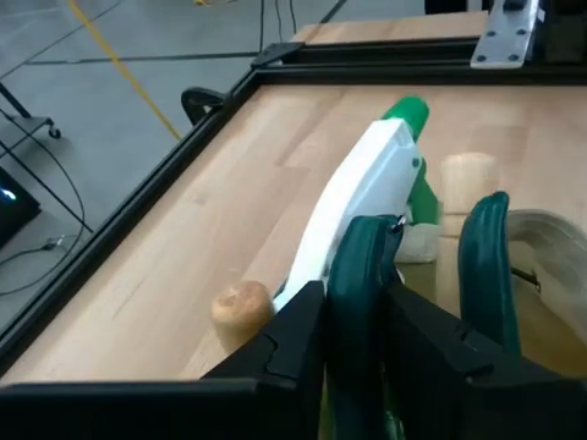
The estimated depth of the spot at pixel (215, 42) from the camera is 329.8 centimeters.
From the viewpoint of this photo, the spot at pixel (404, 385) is 8.1 centimeters away.
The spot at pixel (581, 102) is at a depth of 35.0 centimeters.
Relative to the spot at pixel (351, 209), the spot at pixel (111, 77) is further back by 326.9 centimeters.
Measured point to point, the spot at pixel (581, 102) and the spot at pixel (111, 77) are 369.5 centimeters apart.
